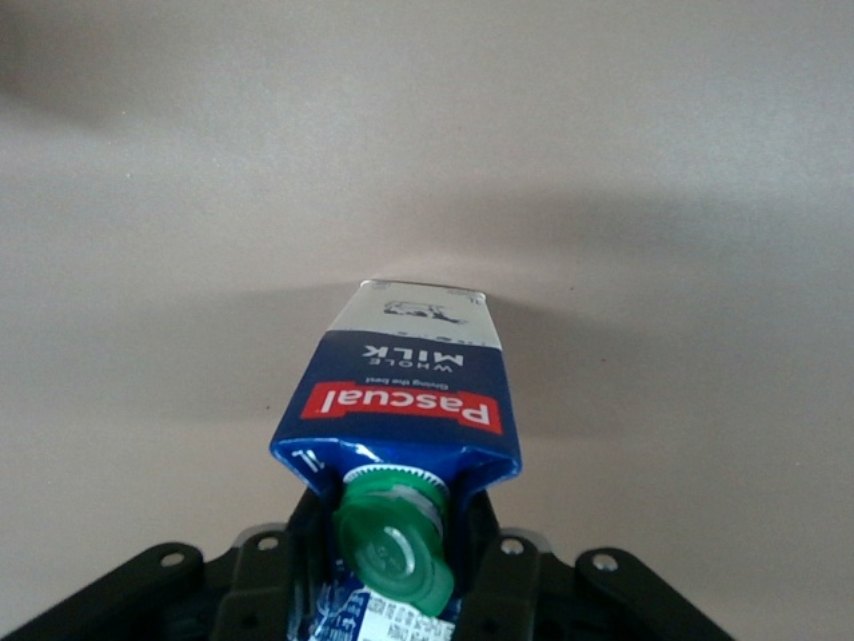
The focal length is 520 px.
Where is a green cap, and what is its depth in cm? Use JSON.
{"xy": [394, 540], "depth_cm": 12.6}
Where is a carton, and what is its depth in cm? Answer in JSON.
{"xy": [399, 401], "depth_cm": 15.1}
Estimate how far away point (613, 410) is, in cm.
33.8
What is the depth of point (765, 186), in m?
0.30
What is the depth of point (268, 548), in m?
0.12
